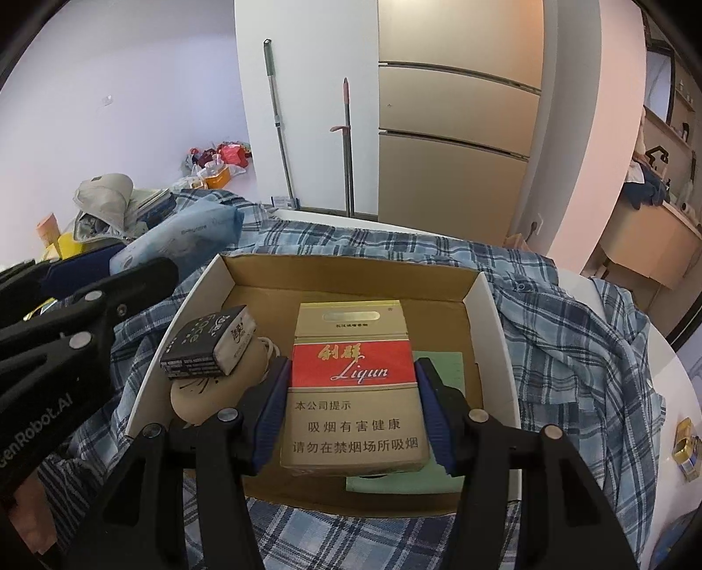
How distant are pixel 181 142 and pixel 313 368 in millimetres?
3035

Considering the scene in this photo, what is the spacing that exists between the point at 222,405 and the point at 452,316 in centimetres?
19.4

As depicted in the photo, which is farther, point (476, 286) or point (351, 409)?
point (476, 286)

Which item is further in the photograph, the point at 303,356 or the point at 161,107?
the point at 161,107

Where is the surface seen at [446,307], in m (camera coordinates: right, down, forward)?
(0.087, 0.020, 0.235)

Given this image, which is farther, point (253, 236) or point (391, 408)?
point (253, 236)

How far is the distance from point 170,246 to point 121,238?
29.7 centimetres

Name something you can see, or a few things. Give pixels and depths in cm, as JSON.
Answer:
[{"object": "red-and-gold cigarette carton", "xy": [353, 378], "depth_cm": 10.9}, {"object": "cardboard box", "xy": [494, 316], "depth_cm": 17.8}]

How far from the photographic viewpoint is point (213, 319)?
16.5cm

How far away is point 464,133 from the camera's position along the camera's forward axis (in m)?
0.716

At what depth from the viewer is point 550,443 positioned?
54 mm

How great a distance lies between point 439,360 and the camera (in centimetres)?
17.0

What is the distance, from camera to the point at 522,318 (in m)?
0.222

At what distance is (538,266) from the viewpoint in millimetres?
278

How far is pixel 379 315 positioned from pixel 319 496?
11.9 cm

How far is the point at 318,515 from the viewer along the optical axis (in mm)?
120

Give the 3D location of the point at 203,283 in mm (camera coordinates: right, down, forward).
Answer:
(-127, -2, 209)

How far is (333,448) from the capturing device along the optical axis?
0.088 metres
